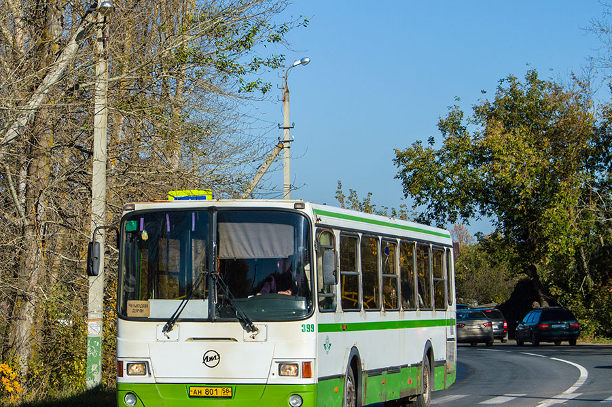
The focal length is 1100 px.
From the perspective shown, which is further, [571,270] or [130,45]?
[571,270]

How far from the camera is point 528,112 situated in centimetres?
6143

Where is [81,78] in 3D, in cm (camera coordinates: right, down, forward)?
(-412, -230, 1998)

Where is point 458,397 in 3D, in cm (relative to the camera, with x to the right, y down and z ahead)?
(300, 383, 2193)

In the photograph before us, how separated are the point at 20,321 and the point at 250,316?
808 cm

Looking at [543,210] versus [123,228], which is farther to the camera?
[543,210]

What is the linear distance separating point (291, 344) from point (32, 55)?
912 centimetres

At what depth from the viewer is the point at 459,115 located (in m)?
64.0

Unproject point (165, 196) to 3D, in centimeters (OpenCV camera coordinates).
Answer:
(-298, -16, 2315)

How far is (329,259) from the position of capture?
13493 millimetres

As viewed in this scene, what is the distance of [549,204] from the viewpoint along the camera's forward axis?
57.1 meters

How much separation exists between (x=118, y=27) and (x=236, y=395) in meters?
11.4

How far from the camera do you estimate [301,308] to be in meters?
13.2

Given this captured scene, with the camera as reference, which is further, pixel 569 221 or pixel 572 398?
pixel 569 221

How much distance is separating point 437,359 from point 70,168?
8459mm

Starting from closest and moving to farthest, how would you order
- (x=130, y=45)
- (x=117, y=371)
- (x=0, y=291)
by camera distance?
(x=117, y=371)
(x=0, y=291)
(x=130, y=45)

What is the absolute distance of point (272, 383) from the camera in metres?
13.1

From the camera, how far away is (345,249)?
14712 millimetres

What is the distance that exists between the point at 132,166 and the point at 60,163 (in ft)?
6.00

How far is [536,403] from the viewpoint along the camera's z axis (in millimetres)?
19518

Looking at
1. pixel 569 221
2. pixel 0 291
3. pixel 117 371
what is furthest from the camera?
pixel 569 221

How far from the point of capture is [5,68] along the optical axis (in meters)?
18.9

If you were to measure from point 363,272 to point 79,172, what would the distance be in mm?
8811
